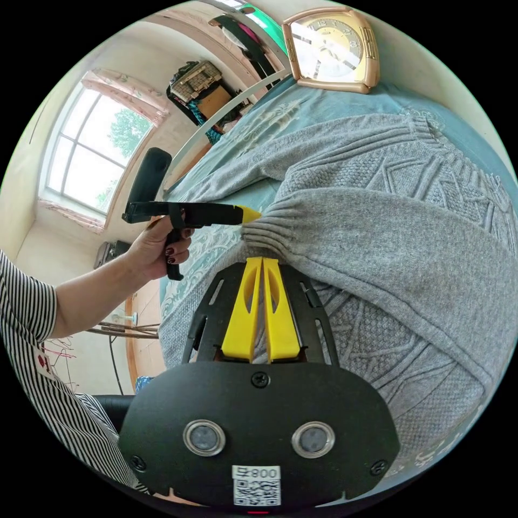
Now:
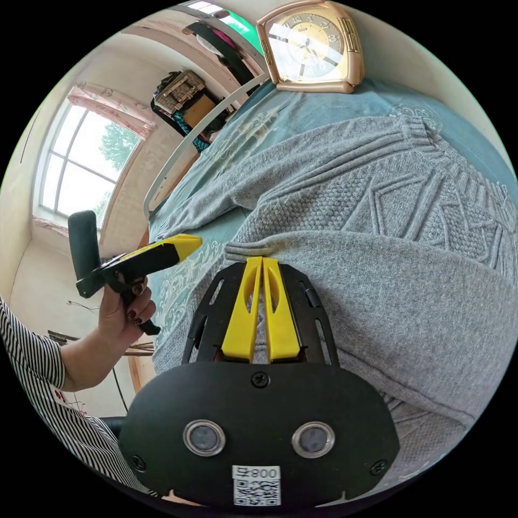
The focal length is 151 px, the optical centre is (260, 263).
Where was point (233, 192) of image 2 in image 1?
[263, 163]
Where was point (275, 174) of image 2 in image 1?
[302, 151]
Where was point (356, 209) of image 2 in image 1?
[372, 179]
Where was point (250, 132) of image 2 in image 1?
[272, 119]
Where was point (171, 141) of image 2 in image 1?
[183, 129]
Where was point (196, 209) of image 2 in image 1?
[219, 182]
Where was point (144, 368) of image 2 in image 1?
[141, 354]
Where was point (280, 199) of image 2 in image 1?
[310, 168]
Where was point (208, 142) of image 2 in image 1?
[221, 132]
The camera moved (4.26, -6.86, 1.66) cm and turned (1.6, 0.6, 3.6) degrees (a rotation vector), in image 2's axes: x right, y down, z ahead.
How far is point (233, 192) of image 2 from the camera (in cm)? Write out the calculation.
In image 1: (263, 163)
Lens distortion: too large to triangulate
Depth ≈ 27.5 cm
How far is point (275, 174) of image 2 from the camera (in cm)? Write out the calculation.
In image 1: (302, 151)
Lens distortion: too large to triangulate
Depth ≈ 25.0 cm
